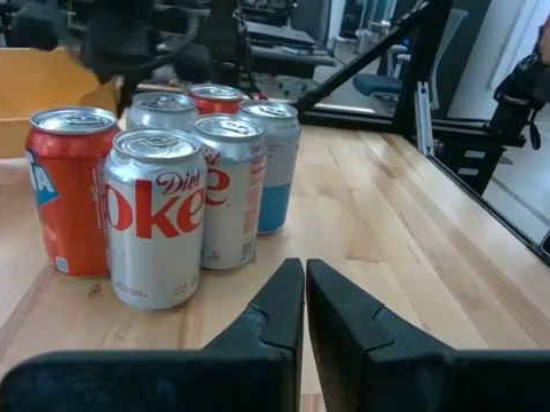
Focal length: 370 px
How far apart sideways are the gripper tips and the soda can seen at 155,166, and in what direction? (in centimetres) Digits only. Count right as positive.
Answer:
-7.7
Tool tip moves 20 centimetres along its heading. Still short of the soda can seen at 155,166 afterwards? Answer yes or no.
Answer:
no
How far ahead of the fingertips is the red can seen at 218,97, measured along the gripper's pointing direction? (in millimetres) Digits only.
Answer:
265
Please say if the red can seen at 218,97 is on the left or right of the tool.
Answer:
left
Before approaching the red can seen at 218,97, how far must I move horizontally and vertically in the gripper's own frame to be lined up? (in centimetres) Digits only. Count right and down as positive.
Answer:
(-6.1, -3.6)
